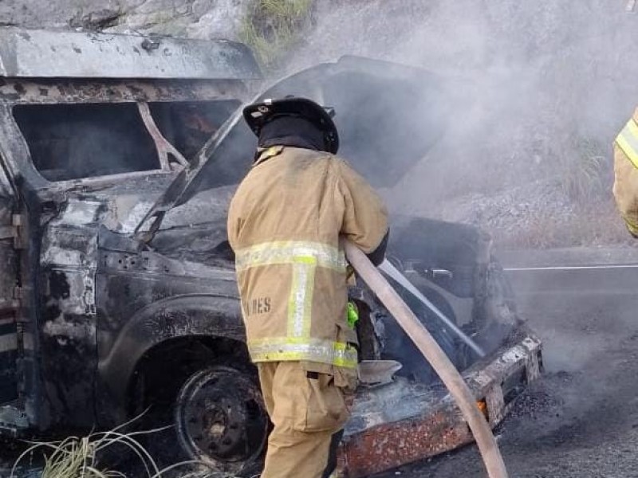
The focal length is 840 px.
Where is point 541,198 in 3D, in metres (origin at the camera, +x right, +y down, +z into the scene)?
(2.50, -0.45, 9.47)

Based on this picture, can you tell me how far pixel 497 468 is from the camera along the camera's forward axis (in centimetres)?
259

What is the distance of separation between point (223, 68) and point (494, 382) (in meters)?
2.74

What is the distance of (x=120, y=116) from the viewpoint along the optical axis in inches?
195

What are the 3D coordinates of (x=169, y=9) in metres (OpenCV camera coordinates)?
(-2.55, -3.93, 14.40)

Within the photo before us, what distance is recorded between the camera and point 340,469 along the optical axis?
10.8 feet

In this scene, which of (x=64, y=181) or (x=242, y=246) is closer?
(x=242, y=246)

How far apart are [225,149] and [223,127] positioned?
0.12m

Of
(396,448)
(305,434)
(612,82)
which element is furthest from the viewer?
(612,82)

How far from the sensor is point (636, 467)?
3.51 m

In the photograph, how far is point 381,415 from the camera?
11.1ft

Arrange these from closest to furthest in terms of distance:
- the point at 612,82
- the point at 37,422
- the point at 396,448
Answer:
the point at 396,448
the point at 37,422
the point at 612,82

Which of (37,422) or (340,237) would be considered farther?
(37,422)

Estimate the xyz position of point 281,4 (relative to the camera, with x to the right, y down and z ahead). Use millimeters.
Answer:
(-566, -3510, 12602)

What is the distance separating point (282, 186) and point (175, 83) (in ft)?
8.51

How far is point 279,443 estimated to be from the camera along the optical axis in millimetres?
2609

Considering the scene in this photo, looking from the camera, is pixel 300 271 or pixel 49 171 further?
pixel 49 171

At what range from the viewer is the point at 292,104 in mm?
2875

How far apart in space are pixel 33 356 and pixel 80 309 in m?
0.38

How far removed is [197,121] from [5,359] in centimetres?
201

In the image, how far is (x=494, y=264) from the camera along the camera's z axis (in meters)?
4.36

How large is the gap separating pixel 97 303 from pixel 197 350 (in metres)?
0.49

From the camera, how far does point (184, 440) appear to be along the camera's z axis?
3.77 metres
